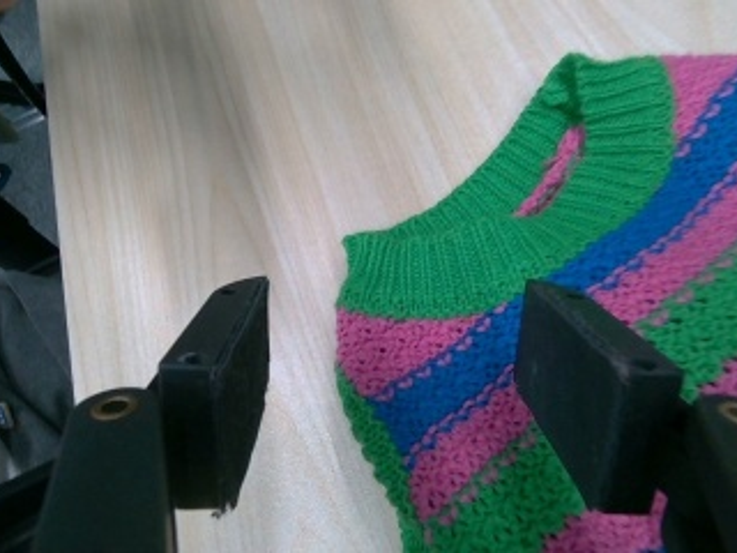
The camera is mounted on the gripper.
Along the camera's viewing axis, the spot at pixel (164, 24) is 0.222 m out.
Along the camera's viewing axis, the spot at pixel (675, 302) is 0.112 m out.
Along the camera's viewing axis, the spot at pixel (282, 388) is 0.156 m out.
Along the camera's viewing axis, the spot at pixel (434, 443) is 0.118 m out.
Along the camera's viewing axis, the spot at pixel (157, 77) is 0.212 m out.
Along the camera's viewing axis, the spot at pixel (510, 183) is 0.157 m out.
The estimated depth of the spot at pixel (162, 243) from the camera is 0.183 m.
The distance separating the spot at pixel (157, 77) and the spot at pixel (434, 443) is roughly 0.190 m.
